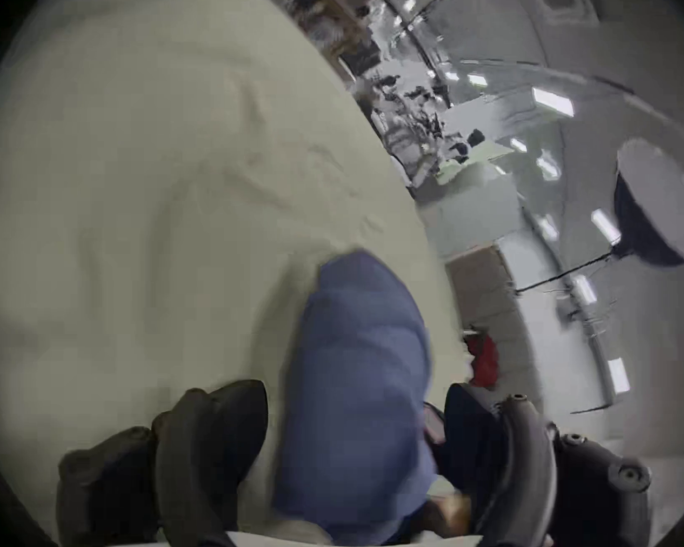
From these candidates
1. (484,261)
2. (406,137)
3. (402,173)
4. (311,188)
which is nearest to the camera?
(311,188)

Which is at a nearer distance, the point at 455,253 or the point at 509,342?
the point at 509,342

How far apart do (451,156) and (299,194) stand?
9.985 feet

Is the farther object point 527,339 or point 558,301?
point 558,301

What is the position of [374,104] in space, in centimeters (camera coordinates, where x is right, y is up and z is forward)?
(44.4, 257.2, 298.8)

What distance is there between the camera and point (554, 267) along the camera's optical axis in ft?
17.049

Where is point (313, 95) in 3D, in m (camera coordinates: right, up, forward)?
(-0.058, 0.326, 0.354)

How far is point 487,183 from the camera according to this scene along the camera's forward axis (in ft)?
8.933

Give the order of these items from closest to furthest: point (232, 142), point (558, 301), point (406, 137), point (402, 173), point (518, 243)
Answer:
point (232, 142), point (402, 173), point (406, 137), point (558, 301), point (518, 243)

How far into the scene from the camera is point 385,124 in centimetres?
336.7

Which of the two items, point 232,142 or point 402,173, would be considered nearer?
point 232,142

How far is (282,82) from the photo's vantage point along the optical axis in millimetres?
261

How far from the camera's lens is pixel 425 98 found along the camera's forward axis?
2703 millimetres

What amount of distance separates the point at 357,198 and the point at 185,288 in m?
0.288

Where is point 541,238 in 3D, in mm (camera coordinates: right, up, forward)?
(6526, 1215, 5936)

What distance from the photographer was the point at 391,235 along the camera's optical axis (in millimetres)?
437

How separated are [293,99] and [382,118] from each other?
3816mm

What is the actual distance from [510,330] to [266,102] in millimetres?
1255

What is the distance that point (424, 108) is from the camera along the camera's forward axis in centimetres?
278.8

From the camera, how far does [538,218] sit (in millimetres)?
6342

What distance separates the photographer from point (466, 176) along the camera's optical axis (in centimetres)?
312.9

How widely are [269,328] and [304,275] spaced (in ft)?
0.177

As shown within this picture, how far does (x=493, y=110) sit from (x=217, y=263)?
6.661 m
